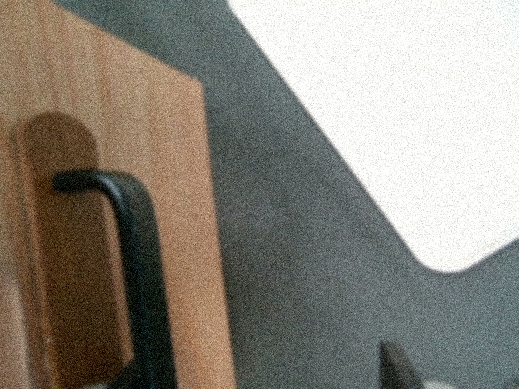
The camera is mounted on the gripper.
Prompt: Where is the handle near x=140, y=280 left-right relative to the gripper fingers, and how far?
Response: 0.039 m to the left

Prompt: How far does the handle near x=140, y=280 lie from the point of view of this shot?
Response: 0.114 m

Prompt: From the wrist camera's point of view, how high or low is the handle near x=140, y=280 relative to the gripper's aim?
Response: 0.040 m up

